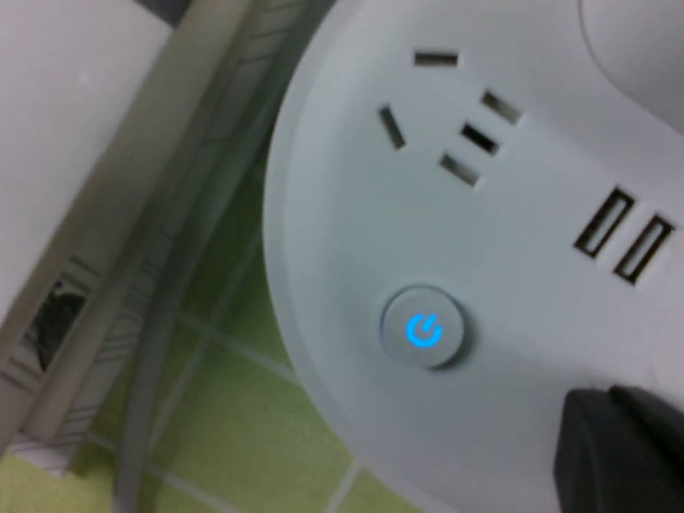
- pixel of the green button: Green button not found
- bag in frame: No
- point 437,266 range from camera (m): 0.12
